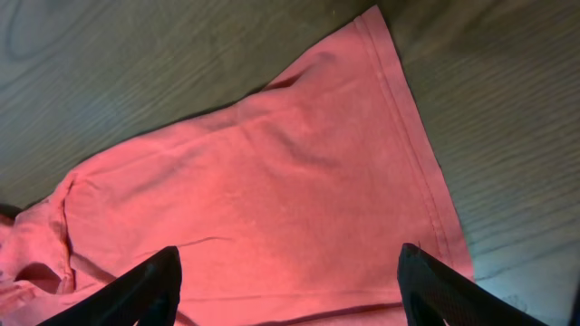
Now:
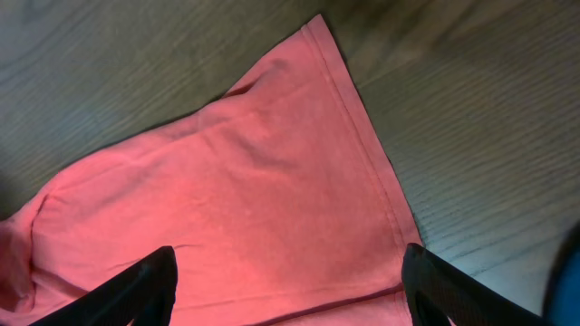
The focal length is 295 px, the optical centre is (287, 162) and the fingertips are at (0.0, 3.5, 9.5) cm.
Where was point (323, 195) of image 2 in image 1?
[365, 197]
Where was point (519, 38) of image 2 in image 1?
[561, 22]
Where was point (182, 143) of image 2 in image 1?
[219, 135]
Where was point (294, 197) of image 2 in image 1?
[334, 197]
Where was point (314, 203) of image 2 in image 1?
[355, 204]
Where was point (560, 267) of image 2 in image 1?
out of view
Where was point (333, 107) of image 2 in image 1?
[382, 105]
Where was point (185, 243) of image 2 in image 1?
[215, 235]
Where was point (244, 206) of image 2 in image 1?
[279, 203]
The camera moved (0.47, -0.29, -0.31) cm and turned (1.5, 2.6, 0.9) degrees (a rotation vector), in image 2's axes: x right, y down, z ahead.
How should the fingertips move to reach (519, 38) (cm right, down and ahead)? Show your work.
Same point in image 1: (561, 22)
Lens distortion: small, but there's too little parallax to triangulate reliably
Depth by eye ≈ 18.6 cm
Right of the camera ≈ 14.8 cm
Down from the camera ≈ -7.9 cm
Offset = (right, down, depth) - fingertips = (14.8, -7.9, 18.6) - (0.0, 3.5, 9.5) = (14.8, -11.4, 9.1) cm
If I closed now, would that point be between the fingertips? no
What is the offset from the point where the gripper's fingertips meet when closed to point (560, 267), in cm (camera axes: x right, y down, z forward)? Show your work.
Same point in image 1: out of view, so can't triangulate
Depth by eye ≈ 19.6 cm
Right of the camera ≈ 18.3 cm
Down from the camera ≈ 7.1 cm
Offset = (right, down, depth) - fingertips = (18.3, 7.1, 19.6) - (0.0, 3.5, 9.5) = (18.3, 3.6, 10.1) cm
If I closed now, would that point be between the fingertips? no
